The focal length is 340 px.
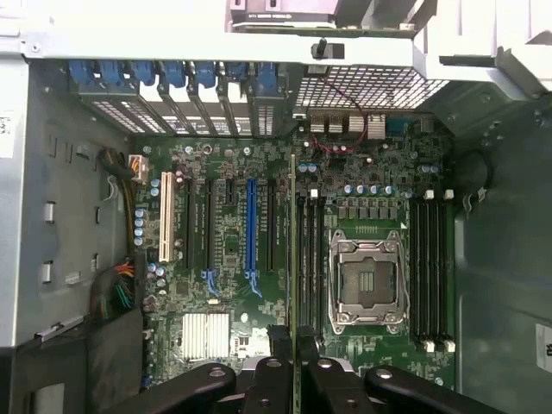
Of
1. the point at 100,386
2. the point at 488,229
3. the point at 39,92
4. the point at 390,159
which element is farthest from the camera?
the point at 390,159

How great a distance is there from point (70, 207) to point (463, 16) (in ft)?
1.152

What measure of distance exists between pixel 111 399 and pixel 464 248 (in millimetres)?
339

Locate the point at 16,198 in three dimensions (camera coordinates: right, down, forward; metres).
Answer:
(-0.148, -0.007, 0.192)

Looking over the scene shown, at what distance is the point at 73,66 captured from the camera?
21.8 cm

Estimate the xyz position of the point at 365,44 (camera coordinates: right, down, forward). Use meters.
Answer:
(0.053, -0.098, 0.198)

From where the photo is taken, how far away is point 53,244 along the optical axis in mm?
223

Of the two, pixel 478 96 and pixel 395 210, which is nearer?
pixel 478 96

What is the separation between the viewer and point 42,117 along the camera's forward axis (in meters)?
0.208

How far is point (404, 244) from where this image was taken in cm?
34.4

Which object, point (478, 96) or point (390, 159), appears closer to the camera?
point (478, 96)

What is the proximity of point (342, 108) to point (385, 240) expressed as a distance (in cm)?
13.6

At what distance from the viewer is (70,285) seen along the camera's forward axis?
0.241 meters

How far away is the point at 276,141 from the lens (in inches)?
13.66

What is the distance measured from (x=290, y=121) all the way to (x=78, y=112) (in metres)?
0.186

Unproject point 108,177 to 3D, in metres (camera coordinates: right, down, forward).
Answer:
(-0.145, -0.029, 0.294)

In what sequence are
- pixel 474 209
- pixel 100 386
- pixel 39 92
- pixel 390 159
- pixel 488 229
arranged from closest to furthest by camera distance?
pixel 39 92 → pixel 100 386 → pixel 488 229 → pixel 474 209 → pixel 390 159

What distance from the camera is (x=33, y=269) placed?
20.2cm

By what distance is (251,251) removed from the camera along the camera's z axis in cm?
33.3

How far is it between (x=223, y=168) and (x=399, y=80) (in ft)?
0.590

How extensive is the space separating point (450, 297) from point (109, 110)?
1.179 feet

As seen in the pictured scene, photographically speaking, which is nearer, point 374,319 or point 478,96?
point 478,96

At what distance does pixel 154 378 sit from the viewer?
33.2 centimetres
